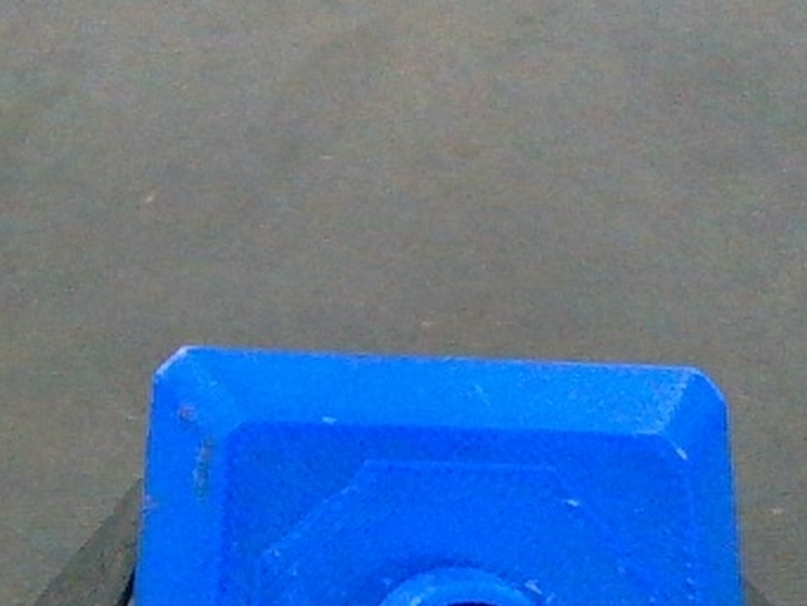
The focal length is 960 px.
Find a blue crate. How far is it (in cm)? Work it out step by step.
Position in the image: (436, 588)
Opposite edges: (136, 583), (739, 583)
Apparent size = 739 - 136 = 603 px
Real size ≈ 4.3 cm
Depth = focal length × real size / apparent size = 960 × 4.3 / 603 = 6.8 cm
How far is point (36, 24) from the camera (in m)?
0.723
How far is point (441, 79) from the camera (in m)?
0.618
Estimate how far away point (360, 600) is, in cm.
6.7
